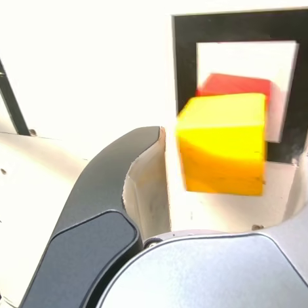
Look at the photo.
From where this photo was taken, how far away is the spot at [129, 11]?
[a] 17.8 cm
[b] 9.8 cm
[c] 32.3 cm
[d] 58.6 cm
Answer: a
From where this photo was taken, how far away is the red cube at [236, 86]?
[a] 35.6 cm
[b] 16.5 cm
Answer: b
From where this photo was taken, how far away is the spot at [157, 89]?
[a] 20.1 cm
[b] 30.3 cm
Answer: a
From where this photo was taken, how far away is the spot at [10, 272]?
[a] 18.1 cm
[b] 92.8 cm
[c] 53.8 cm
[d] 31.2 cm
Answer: c
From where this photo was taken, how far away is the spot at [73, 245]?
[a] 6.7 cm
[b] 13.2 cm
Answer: a
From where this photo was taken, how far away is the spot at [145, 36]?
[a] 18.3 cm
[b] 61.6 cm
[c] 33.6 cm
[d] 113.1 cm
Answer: a
